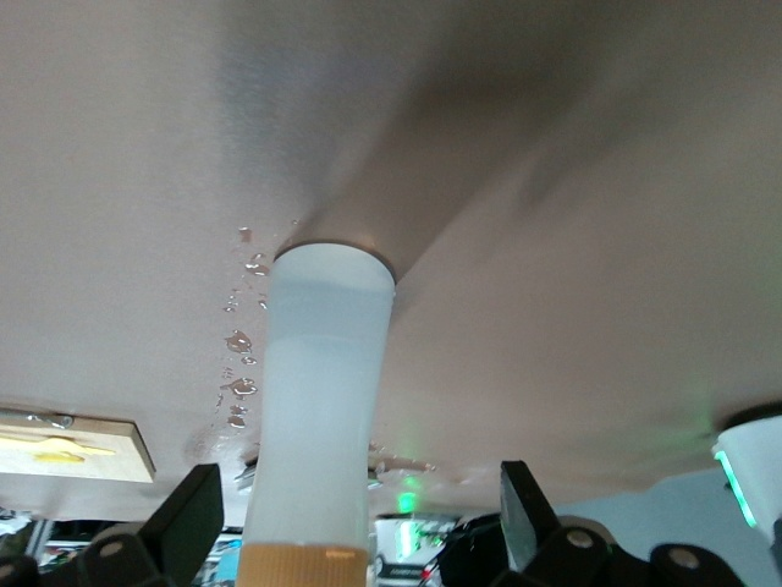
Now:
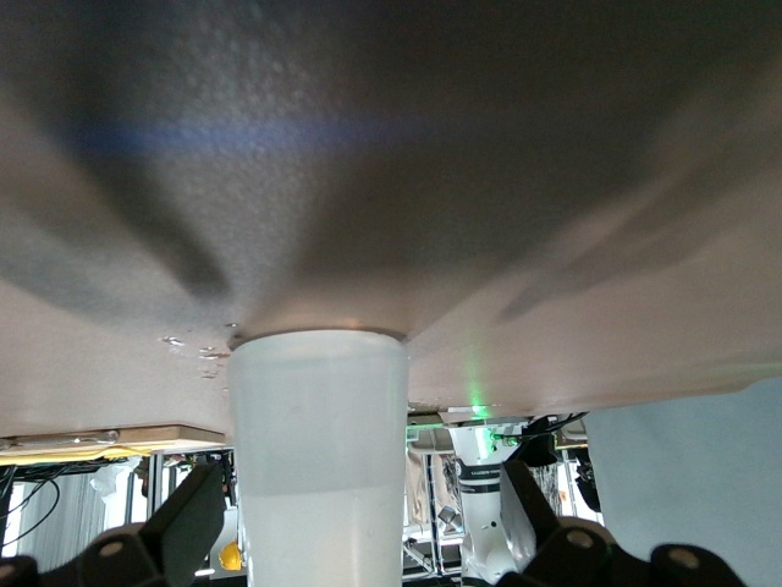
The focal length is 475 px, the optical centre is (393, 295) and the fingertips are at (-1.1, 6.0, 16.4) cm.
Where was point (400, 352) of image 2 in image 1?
[390, 296]
